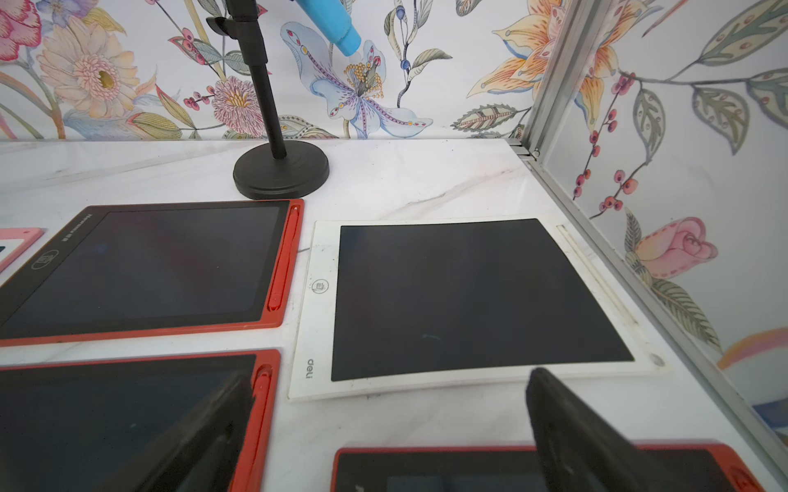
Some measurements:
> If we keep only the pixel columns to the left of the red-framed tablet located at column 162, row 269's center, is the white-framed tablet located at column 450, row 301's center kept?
no
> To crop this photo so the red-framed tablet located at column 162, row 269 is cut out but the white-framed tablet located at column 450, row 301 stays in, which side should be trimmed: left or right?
left
